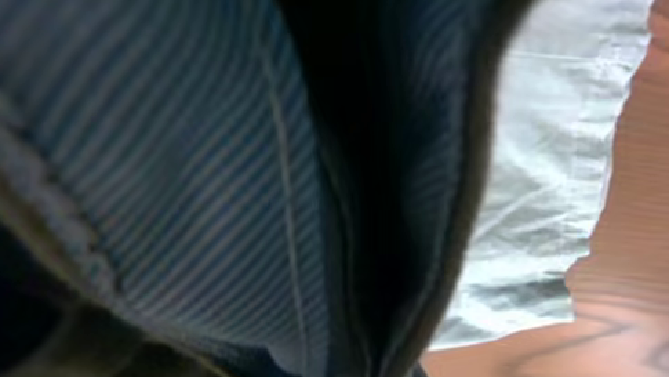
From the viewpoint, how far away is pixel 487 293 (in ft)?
0.88

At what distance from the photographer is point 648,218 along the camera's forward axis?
0.29 meters

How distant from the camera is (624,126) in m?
0.26

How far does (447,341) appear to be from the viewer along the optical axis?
0.29m

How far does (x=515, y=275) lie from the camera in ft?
0.86

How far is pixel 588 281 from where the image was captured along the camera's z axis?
0.991 feet

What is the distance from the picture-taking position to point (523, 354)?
1.042 feet

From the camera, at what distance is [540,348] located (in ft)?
1.05

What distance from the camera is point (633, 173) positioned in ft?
0.90
